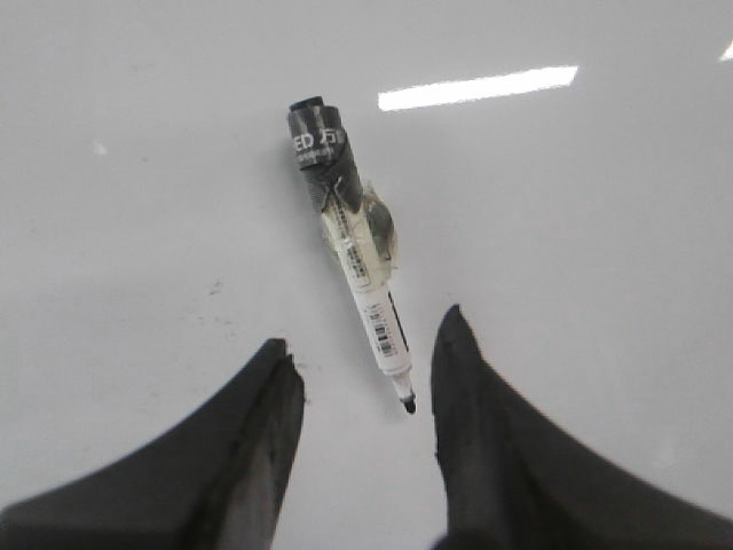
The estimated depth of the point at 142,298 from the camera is 24.4 cm.
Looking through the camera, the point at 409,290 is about 24.7 cm away.
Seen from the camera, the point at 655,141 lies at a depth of 23.5 cm.
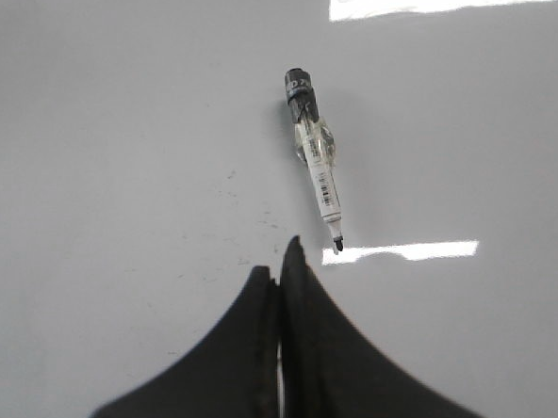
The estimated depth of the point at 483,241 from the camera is 33.9 cm.
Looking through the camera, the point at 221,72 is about 36.9 cm away.
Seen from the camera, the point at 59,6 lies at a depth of 38.2 cm.
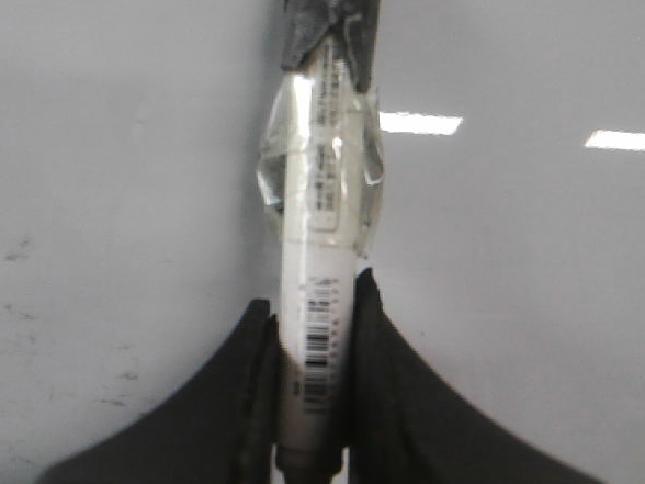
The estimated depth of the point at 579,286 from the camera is 15.1 cm.
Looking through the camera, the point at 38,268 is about 12.9 cm away.
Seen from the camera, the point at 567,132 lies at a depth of 14.1 cm.
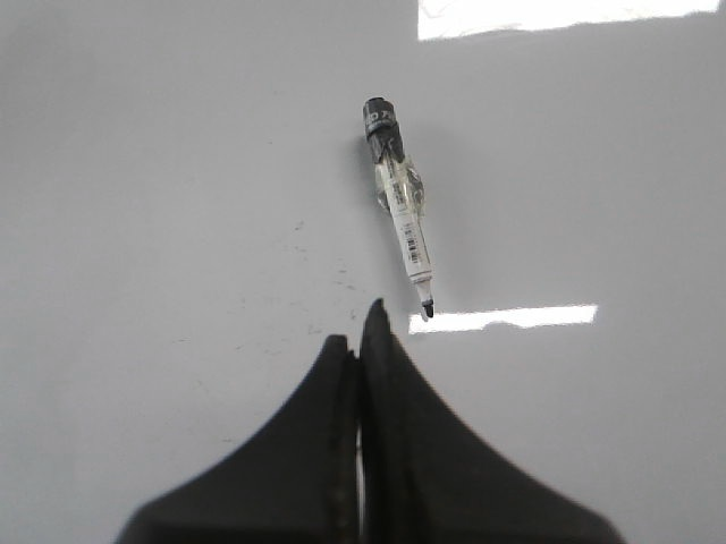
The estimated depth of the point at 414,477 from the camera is 6.8 cm.
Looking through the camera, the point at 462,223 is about 35.3 cm away.
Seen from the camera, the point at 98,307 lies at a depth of 34.7 cm.
